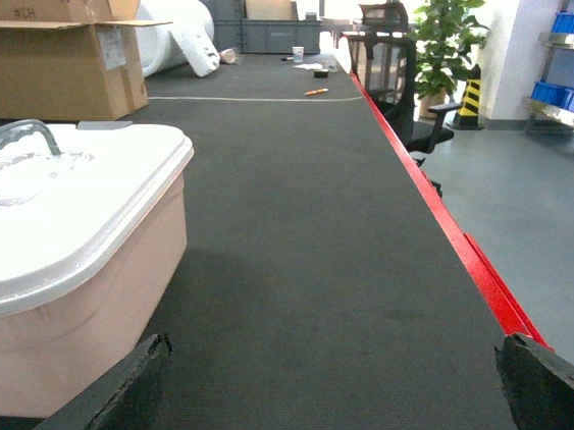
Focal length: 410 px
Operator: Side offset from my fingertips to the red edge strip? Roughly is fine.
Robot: 23 cm to the right
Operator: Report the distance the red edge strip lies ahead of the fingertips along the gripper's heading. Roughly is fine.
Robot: 28 cm
